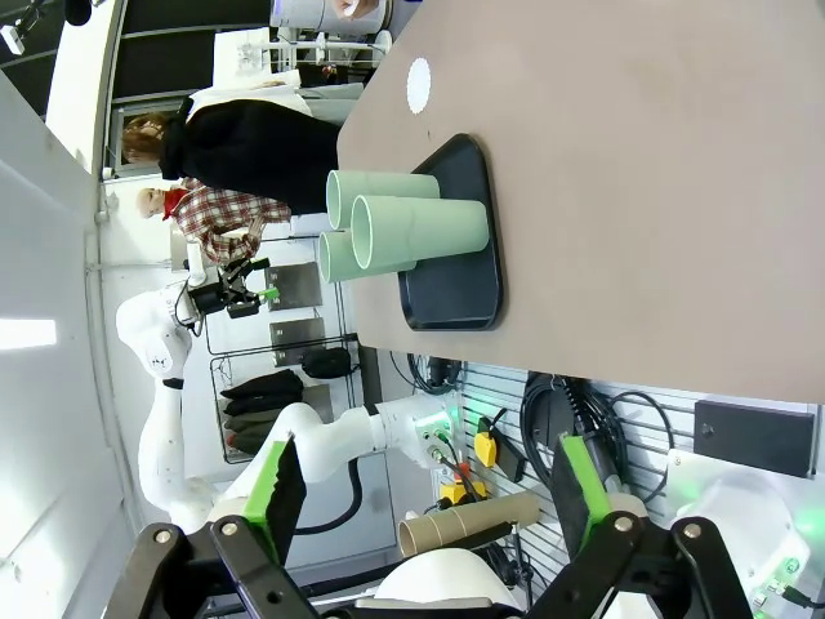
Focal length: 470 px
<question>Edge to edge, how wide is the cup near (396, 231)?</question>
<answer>Around 72 mm, I'd say.</answer>
